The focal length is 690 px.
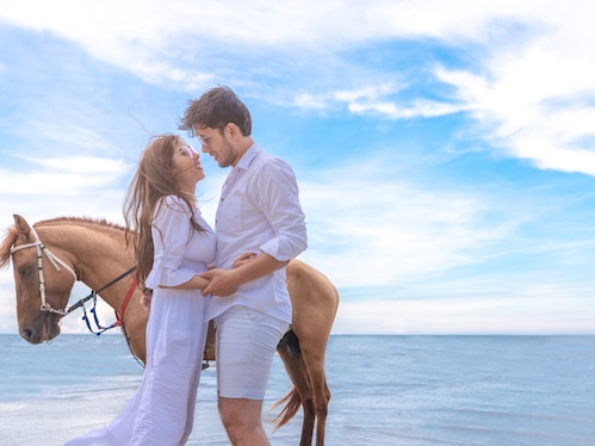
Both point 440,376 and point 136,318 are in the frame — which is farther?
point 440,376

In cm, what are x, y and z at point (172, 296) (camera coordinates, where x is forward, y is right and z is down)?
(253, -46, 27)

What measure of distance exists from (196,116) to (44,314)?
7.34 ft

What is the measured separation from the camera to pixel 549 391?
1141 cm

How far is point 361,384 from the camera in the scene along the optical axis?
12640 millimetres

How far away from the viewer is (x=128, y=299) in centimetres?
388

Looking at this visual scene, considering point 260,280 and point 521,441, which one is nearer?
point 260,280

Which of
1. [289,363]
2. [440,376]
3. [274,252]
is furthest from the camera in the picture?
[440,376]

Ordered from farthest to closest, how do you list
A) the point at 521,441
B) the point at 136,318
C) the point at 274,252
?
the point at 521,441
the point at 136,318
the point at 274,252

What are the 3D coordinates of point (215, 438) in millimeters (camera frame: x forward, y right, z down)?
(6309, -750, 1962)

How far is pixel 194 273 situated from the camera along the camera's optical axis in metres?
2.48

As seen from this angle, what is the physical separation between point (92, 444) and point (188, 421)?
365 millimetres

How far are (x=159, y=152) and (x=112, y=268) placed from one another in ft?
5.21

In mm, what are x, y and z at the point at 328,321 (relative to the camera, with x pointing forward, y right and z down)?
(4904, 220, 699)

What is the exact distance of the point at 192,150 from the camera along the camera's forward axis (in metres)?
2.69

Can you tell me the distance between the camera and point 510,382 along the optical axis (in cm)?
1344

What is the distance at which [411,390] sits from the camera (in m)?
11.5

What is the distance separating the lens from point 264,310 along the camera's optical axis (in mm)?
2410

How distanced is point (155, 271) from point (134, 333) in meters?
1.48

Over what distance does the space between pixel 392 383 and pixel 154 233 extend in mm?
10961

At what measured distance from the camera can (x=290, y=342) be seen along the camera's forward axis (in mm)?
4872

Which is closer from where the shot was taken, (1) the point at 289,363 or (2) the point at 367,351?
(1) the point at 289,363

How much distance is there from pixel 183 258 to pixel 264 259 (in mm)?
336
